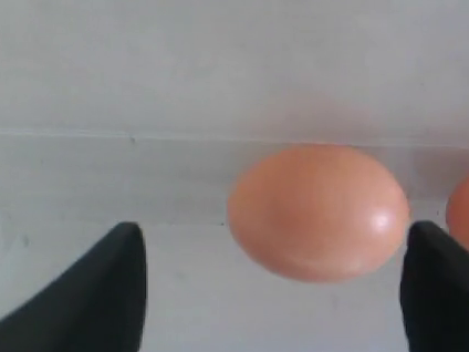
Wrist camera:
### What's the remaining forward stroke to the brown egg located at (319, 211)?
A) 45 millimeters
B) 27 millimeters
A)

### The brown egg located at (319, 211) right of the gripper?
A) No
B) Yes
B)

